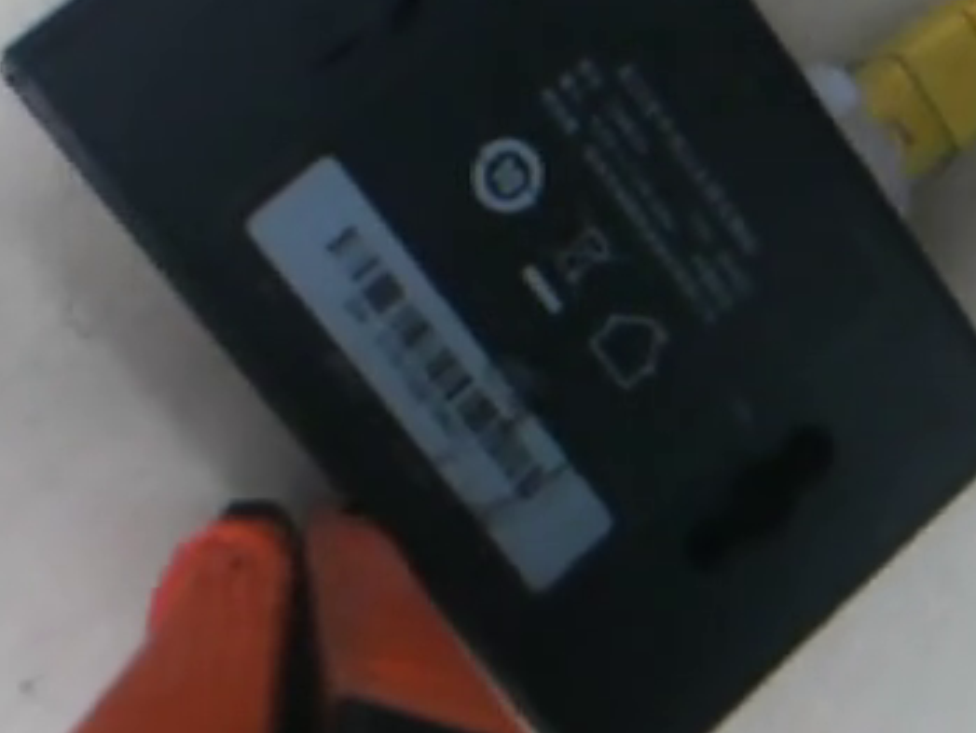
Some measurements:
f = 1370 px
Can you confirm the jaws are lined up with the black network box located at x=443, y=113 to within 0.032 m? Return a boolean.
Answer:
False
